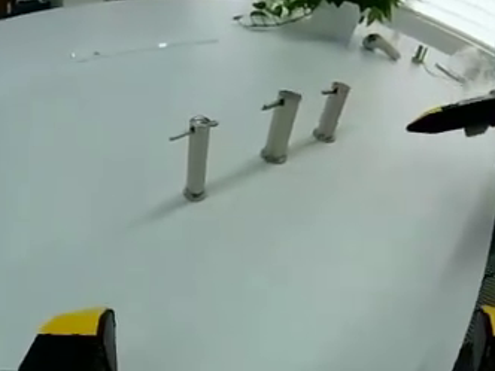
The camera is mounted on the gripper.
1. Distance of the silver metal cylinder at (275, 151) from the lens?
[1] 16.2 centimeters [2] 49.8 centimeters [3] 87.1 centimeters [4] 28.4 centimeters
[4]
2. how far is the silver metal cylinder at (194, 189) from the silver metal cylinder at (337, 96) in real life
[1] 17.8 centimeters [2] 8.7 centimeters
[1]
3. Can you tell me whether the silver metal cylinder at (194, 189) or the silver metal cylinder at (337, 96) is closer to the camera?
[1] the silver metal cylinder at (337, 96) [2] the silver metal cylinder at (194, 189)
[2]
